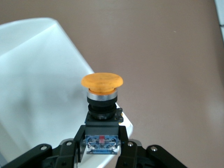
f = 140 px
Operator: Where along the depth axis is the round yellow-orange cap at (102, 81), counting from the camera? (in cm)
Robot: I'd estimate 12 centimetres.
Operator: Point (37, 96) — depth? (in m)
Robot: 0.26 metres or so.
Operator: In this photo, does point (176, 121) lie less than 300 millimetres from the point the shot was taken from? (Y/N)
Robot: N
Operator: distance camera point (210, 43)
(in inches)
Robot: Somewhere near 21 inches.
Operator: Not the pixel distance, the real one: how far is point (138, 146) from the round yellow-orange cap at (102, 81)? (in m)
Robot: I'd say 0.07 metres.
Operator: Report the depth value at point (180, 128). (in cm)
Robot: It's 48 centimetres away.
